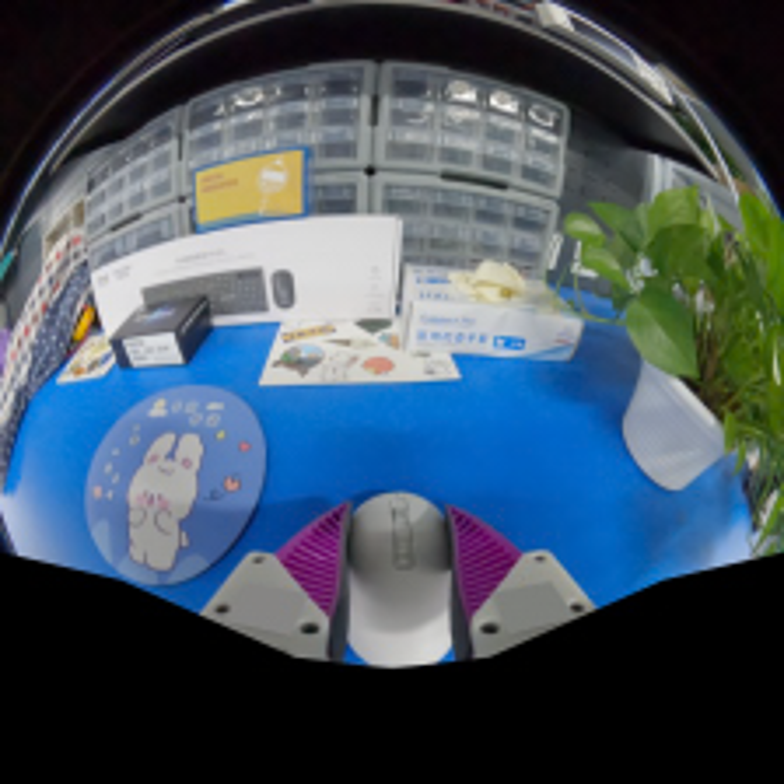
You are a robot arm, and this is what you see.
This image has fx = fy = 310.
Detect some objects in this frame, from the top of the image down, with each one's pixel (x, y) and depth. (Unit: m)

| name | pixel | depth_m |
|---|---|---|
| yellow box | [274, 183] | 0.269 |
| clear plastic drawer cabinet | [334, 194] | 0.336 |
| clear plastic drawer cabinet | [460, 225] | 0.382 |
| white keyboard box | [316, 267] | 0.343 |
| small black box | [169, 330] | 0.282 |
| white sticker sheet | [369, 351] | 0.344 |
| round blue mouse pad | [180, 474] | 0.201 |

